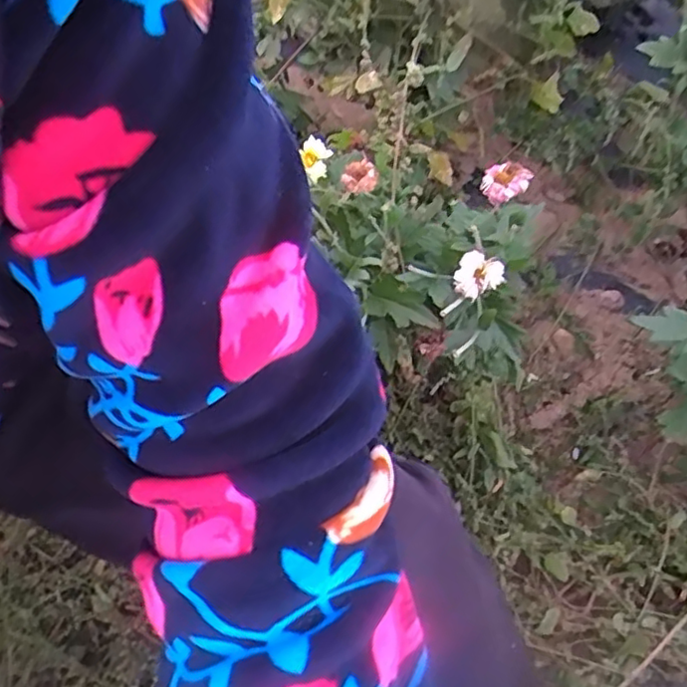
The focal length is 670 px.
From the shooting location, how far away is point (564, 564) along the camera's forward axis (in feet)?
1.862

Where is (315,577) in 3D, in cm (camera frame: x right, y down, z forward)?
(-0.8, 6.6, 18.9)

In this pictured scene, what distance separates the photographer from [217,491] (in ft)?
0.629

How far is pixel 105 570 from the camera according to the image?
0.580m

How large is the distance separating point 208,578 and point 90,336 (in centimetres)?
7.7

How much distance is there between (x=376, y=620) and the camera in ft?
0.652

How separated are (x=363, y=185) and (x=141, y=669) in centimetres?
41.6

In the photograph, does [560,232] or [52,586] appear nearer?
[52,586]

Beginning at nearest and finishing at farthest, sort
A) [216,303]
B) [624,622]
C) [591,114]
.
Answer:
[216,303], [624,622], [591,114]

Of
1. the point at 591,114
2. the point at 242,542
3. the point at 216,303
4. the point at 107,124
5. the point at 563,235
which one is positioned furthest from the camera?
the point at 563,235

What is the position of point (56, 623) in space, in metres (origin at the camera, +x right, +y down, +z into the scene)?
(-0.247, 0.241, 0.572)

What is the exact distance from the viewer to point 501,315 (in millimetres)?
469

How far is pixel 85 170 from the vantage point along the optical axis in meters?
0.147

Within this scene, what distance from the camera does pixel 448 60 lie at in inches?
22.86

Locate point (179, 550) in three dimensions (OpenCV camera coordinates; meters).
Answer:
(-0.050, 0.064, 0.205)

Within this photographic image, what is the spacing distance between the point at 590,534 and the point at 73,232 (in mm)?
598

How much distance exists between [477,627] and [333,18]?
47.9cm

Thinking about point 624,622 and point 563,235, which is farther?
point 563,235

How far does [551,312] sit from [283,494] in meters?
0.609

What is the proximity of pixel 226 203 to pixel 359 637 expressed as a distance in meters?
0.129

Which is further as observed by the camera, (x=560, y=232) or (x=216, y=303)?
(x=560, y=232)

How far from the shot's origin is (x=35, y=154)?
0.470ft

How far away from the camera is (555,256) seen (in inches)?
32.77
